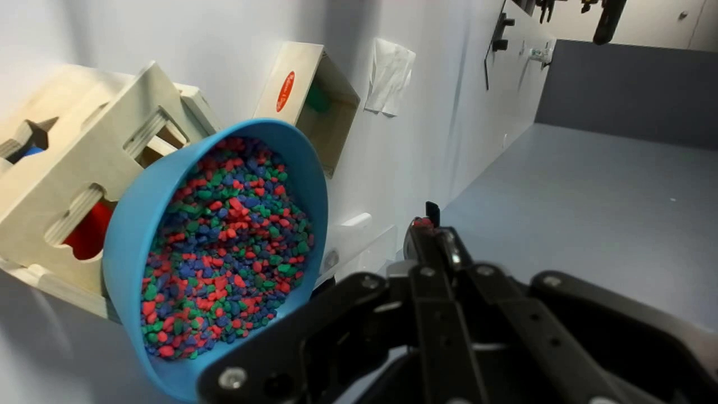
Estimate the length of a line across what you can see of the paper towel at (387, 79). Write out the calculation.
Actual span ~ 13.6 cm
Edges: (379, 113), (396, 43)
Span in pixels = sqrt((396 - 379)**2 + (113 - 43)**2) = 72 px
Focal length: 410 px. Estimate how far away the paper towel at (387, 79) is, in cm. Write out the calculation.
Depth = focal length * actual span / span in pixels = 410 * 13.6 / 72 = 77.4 cm
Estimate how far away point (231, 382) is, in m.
0.08
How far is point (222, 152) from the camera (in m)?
0.24
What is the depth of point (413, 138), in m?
1.02
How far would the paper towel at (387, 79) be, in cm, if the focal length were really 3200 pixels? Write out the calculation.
Depth = focal length * actual span / span in pixels = 3200 * 13.6 / 72 = 604.4 cm
